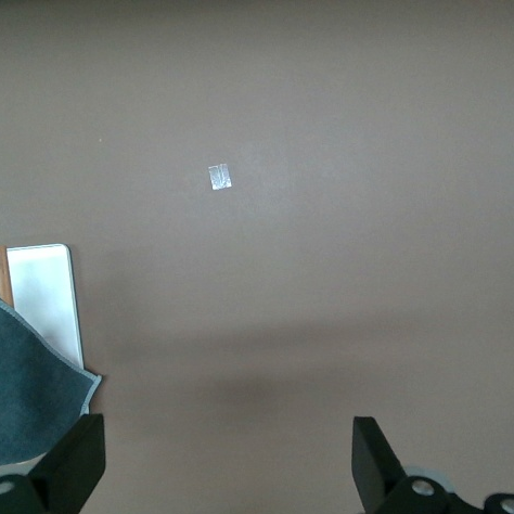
Ignoring left-right and up-down, how far ahead of the fingers along the gripper's pointing direction is the small white scrap located at (221, 181)?

39.1 cm

Self-check: in my camera frame, up or down to aim at the small white scrap located at (221, 181)?

up

How far do I shift left or right to line up with the cloth located at (13, 395)?

25.5 cm left

What is the remaining forward travel for the fingers to reach the cloth located at (13, 395)?

28.1 cm

The small white scrap located at (221, 181) left of the gripper?

yes

